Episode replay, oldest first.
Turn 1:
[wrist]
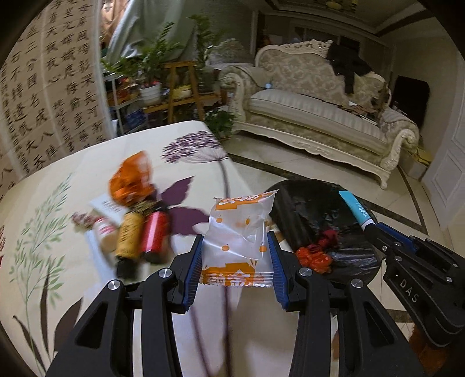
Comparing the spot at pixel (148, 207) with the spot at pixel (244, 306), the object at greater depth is the spot at pixel (148, 207).
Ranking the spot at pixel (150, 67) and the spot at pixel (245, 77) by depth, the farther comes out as the spot at pixel (245, 77).
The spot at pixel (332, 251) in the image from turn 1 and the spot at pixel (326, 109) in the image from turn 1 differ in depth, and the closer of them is the spot at pixel (332, 251) in the image from turn 1.
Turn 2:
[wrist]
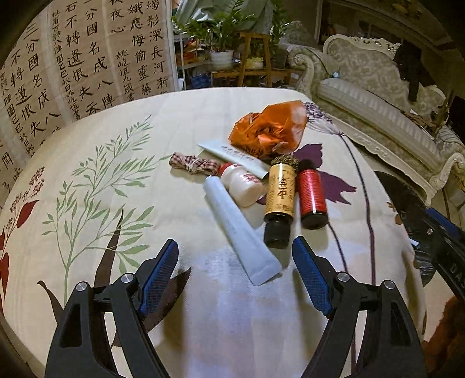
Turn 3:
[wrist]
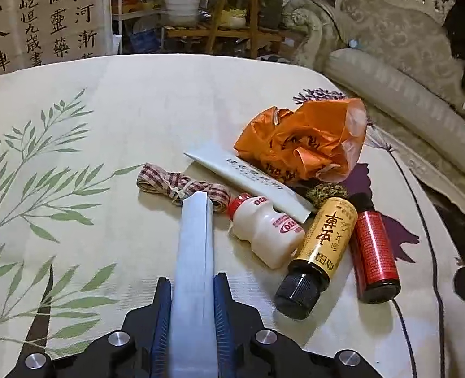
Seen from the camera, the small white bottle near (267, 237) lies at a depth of 12.7 centimetres.
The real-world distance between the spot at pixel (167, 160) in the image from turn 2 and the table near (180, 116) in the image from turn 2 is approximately 11.2 centimetres.
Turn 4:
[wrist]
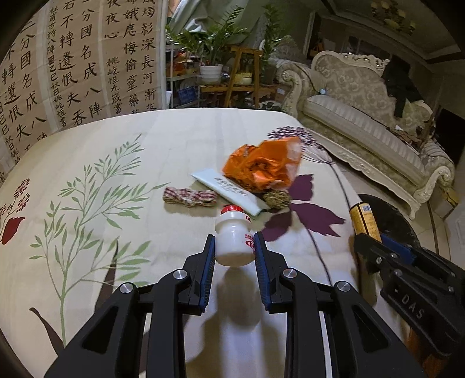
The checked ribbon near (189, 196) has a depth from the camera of 17.4 centimetres.
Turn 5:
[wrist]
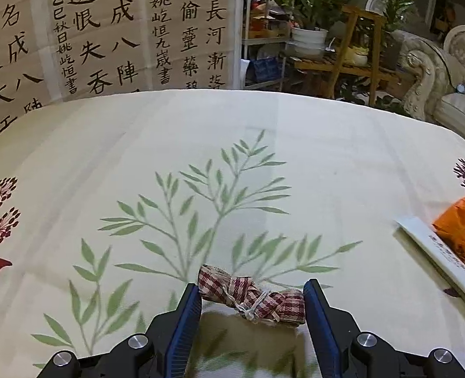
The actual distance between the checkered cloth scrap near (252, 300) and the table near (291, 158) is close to 14.7 centimetres.
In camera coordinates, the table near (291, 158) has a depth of 23.0 centimetres.
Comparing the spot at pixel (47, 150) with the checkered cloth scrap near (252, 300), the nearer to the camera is the checkered cloth scrap near (252, 300).
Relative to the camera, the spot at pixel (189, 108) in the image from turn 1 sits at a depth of 119.9 centimetres.
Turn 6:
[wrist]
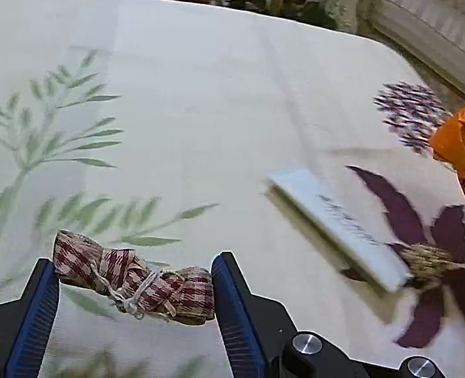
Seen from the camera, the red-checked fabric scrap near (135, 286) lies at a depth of 11.3 centimetres.
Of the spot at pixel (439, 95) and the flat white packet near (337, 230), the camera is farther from the spot at pixel (439, 95).
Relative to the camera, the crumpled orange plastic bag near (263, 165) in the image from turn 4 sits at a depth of 17.9 centimetres.
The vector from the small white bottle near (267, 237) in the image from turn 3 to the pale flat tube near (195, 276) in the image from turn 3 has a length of 3.8 centimetres.
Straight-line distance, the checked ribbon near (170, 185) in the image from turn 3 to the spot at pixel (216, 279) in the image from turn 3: 6.2 centimetres.
